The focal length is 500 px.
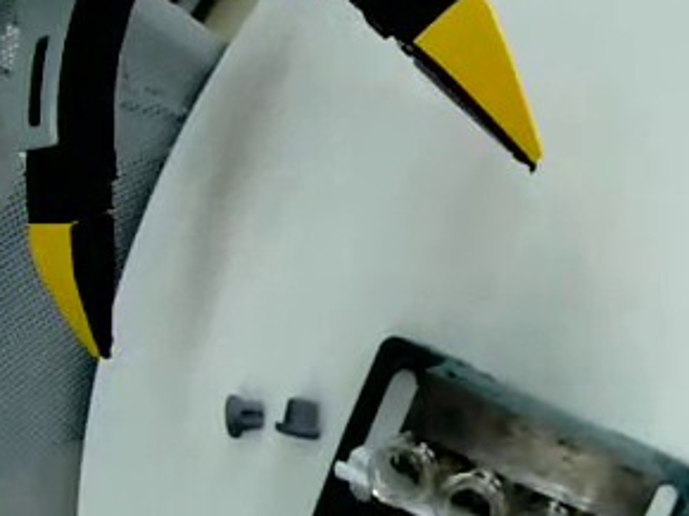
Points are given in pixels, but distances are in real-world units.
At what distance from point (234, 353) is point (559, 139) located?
172 millimetres

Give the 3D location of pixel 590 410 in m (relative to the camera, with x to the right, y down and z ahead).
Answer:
(0.089, 0.057, 0.165)

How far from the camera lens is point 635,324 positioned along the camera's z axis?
0.541 feet

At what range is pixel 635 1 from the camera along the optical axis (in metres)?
0.194

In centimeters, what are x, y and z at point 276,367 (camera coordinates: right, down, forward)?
(-3.2, 4.7, 22.0)

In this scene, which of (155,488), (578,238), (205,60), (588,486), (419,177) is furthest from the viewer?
(205,60)

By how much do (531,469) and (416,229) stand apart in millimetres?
109

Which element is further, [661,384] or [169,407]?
[169,407]

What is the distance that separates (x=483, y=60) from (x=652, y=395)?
135 millimetres

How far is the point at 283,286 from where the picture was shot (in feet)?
0.743

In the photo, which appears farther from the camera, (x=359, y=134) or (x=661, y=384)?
(x=359, y=134)

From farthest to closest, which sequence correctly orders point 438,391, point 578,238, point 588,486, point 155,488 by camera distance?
point 155,488, point 578,238, point 438,391, point 588,486

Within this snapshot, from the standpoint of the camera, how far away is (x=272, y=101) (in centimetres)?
25.5

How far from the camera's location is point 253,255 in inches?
9.33

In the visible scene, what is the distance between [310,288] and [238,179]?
0.072 m

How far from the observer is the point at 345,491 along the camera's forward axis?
0.631 feet

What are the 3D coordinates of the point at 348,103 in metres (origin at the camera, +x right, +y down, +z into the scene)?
(-0.002, -0.073, 0.236)

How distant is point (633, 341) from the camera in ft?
0.538

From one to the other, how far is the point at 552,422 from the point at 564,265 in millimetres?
69

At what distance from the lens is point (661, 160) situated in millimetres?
174

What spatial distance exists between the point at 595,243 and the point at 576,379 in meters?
0.054

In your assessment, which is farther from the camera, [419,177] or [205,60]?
[205,60]

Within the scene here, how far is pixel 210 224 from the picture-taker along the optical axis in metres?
0.252
